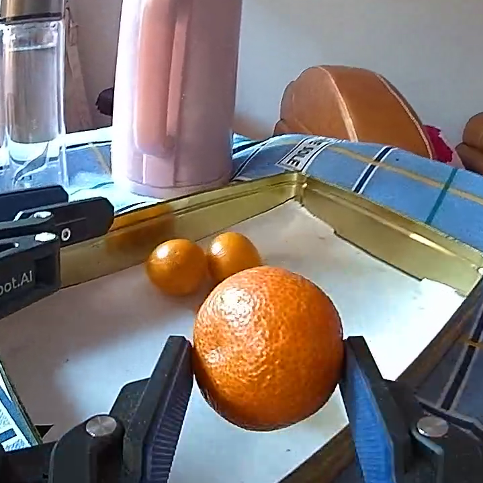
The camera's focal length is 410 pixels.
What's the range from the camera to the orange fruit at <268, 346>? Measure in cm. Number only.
10.1
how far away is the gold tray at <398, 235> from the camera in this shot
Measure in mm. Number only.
318
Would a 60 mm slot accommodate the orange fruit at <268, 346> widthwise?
yes
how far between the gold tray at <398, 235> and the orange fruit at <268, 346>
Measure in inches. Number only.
9.6
